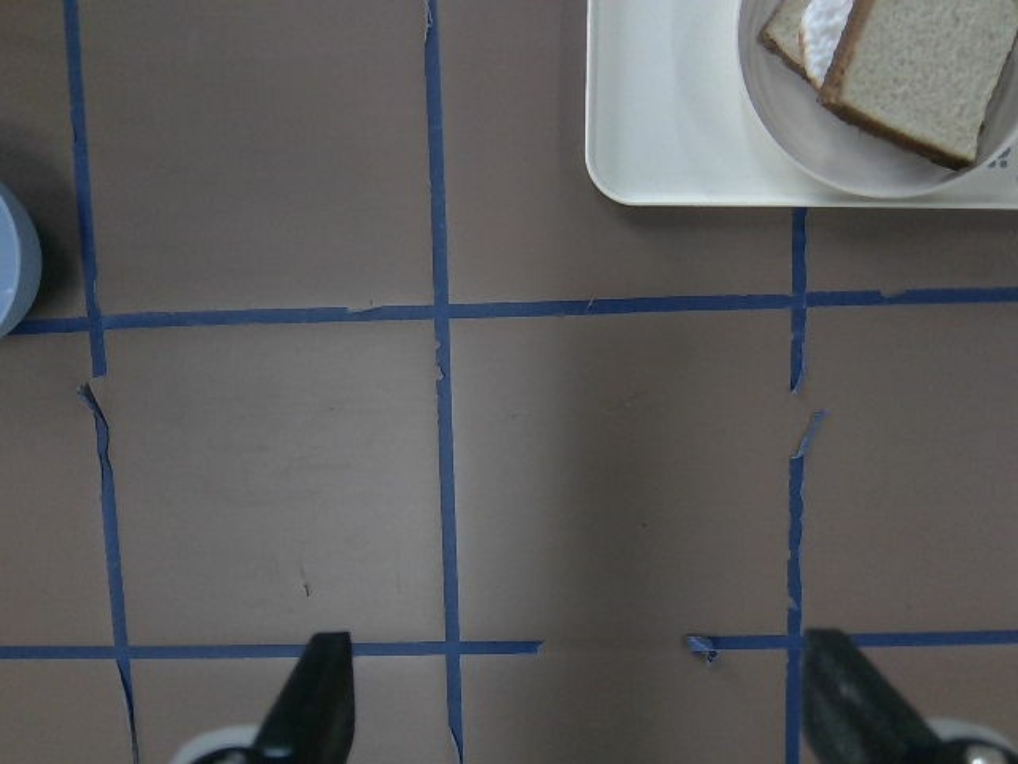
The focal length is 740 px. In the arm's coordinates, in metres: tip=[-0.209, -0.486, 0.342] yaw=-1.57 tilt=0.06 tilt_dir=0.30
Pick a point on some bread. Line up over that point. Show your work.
Bread: at (913, 75)
Where the gripper would land: (545, 441)
Offset right in the picture ≈ 0.219 m
Offset up in the picture ≈ 0.220 m
Picture right, in the arm's axes = (cos(yaw), sin(yaw)) = (cos(-1.57), sin(-1.57)) = (0.001, -1.000)
Picture up, in the arm's axes = (-sin(yaw), cos(yaw)) = (1.000, 0.001)
Move = offset right × picture right + offset up × picture up = 0.219 × (0.001, -1.000) + 0.220 × (1.000, 0.001) = (0.220, -0.219) m
Goal = tip + move = (-0.209, -0.486) + (0.220, -0.219) = (0.011, -0.705) m
Length of the move = √(0.220² + (-0.219)²) = 0.310 m
Already lined up (within 0.02 m)? 0.310 ≥ 0.02, so no
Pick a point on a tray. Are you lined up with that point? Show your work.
Tray: at (676, 139)
Where the gripper would land: (545, 441)
Offset right in the picture ≈ 0.089 m
Offset up in the picture ≈ 0.199 m
Picture right, in the arm's axes = (cos(yaw), sin(yaw)) = (cos(-1.57), sin(-1.57)) = (0.001, -1.000)
Picture up, in the arm's axes = (-sin(yaw), cos(yaw)) = (1.000, 0.001)
Move = offset right × picture right + offset up × picture up = 0.089 × (0.001, -1.000) + 0.199 × (1.000, 0.001) = (0.199, -0.089) m
Goal = tip + move = (-0.209, -0.486) + (0.199, -0.089) = (-0.010, -0.575) m
Length of the move = √(0.199² + (-0.089)²) = 0.218 m
Lined up (within 0.02 m)? 0.218 ≥ 0.02, so no
